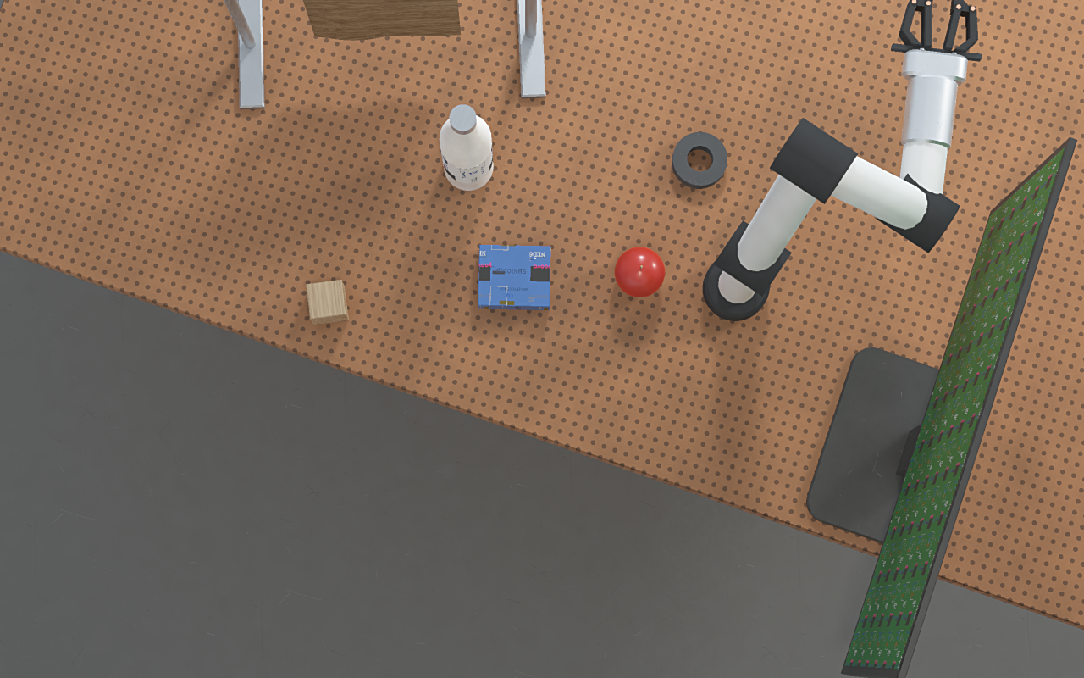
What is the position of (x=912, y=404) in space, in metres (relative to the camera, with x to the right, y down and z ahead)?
(0.442, 0.078, 2.415)

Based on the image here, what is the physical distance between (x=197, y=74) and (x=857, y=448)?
921 mm

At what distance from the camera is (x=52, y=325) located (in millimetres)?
3199

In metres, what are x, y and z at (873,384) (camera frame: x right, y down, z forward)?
(0.396, 0.054, 2.418)

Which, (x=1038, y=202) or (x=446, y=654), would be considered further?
(x=446, y=654)

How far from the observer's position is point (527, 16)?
2.397 m

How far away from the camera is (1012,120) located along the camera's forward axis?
247.9cm

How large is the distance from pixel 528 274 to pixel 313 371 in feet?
2.809

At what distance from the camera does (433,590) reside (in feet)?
10.307

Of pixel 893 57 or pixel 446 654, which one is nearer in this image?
pixel 893 57

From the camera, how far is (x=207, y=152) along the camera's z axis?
97.03 inches

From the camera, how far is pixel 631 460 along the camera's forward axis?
2.412 m

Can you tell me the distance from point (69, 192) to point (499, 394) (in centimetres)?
57.7

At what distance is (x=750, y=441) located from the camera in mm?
2417

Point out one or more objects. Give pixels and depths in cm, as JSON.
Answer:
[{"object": "box", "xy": [514, 277], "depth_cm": 241.7}, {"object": "cube", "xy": [327, 302], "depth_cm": 239.5}]

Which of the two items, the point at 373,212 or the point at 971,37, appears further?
the point at 373,212

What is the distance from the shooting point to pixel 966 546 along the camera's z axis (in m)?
2.400

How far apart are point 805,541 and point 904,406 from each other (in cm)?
77.9
